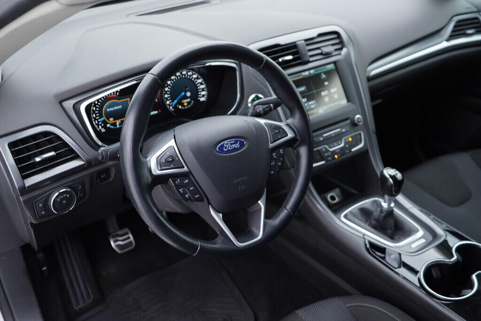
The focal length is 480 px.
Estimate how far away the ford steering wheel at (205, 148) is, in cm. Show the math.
Edge pixels: (217, 41), (216, 253)
Actual size ≈ 38.5 cm
Size in pixels = sqrt((217 - 216)^2 + (253 - 41)^2) = 212 px
Depth = focal length * actual size / size in pixels = 480 * 38.5 / 212 = 87.2 cm
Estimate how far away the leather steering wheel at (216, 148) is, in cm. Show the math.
Edge pixels: (217, 41), (216, 253)
Actual size ≈ 38.5 cm
Size in pixels = sqrt((217 - 216)^2 + (253 - 41)^2) = 212 px
Depth = focal length * actual size / size in pixels = 480 * 38.5 / 212 = 87.2 cm
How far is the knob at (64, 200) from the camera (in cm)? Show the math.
Edge pixels: (48, 201), (76, 200)
Actual size ≈ 5.1 cm
Size in pixels = sqrt((76 - 48)^2 + (201 - 200)^2) = 28 px
Depth = focal length * actual size / size in pixels = 480 * 5.1 / 28 = 87.4 cm
